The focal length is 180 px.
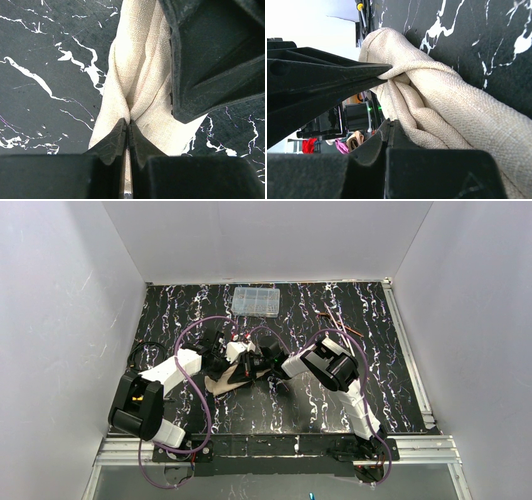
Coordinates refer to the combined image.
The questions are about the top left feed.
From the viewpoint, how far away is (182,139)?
0.156 m

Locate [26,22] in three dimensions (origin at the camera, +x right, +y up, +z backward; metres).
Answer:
(-0.081, 0.059, -0.135)

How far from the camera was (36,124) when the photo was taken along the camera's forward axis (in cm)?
18.2

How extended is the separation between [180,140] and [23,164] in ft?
0.462

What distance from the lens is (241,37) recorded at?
79 mm

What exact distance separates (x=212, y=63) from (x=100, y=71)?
90mm

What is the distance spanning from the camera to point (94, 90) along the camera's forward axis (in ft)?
0.524

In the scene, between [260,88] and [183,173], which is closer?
[183,173]

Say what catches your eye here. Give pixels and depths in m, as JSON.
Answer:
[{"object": "napkin", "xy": [140, 62], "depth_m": 0.135}]

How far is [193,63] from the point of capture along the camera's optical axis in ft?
0.308

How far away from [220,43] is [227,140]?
128 mm

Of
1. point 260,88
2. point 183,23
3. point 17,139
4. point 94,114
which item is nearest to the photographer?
point 183,23

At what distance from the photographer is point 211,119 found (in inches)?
6.59

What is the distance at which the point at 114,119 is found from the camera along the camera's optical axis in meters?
0.148

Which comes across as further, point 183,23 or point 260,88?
point 260,88

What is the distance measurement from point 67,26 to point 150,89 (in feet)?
0.259

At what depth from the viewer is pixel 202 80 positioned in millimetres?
101

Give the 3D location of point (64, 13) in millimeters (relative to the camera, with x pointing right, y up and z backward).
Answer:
(-50, 63, -131)
